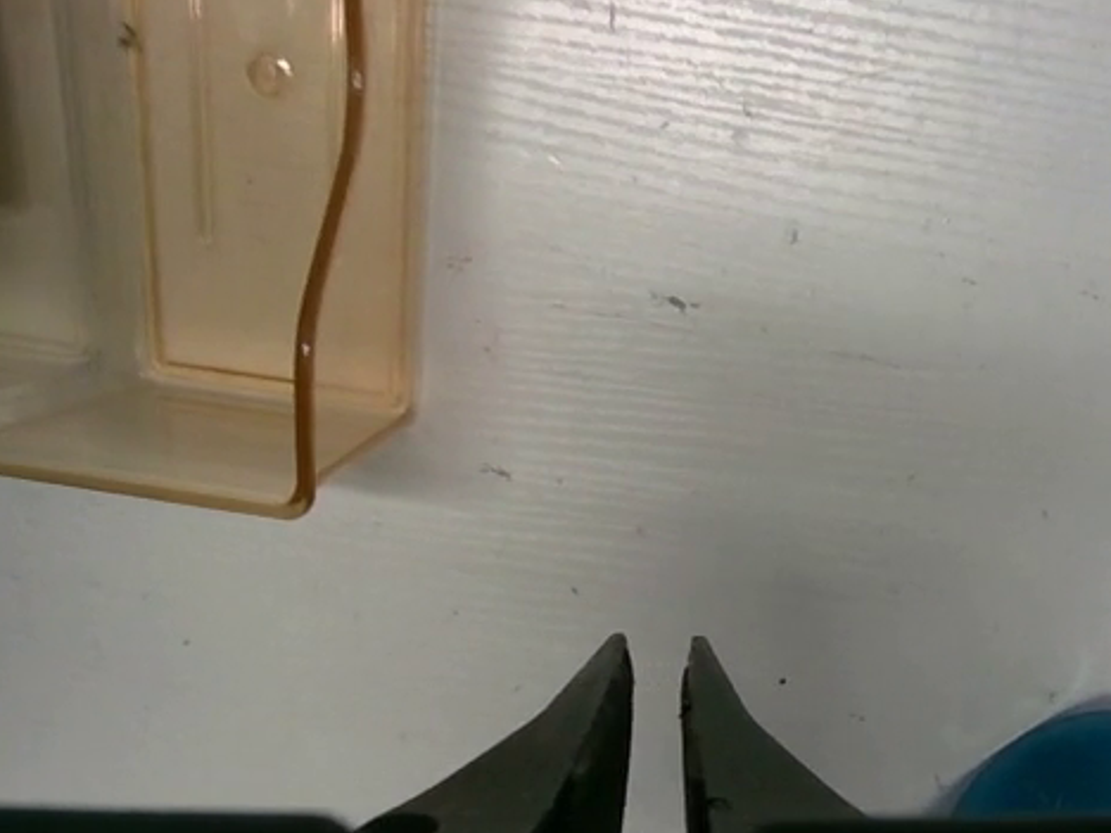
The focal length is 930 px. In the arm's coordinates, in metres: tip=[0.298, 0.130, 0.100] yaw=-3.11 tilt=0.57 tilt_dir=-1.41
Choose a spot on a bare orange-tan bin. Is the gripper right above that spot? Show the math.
Bare orange-tan bin: at (181, 162)
Where the gripper would land: (703, 508)
Gap right in the image ≈ -0.123 m
Gap up in the image ≈ 0.082 m
Image right, in the arm's axes = (cos(yaw), sin(yaw)) = (cos(-3.11), sin(-3.11)) = (-1.000, -0.032)
Image up, in the arm's axes = (-sin(yaw), cos(yaw)) = (0.032, -1.000)
Move = gap right × image right + gap up × image up = -0.123 × (-1.000, -0.032) + 0.082 × (0.032, -1.000) = (0.126, -0.078) m
New position = tip + move = (0.298, 0.130) + (0.126, -0.078) = (0.424, 0.052) m
Distance to move = √(0.126² + (-0.078)²) = 0.148 m
Lined up (within 0.02 m)? 0.148 ≥ 0.02, so no
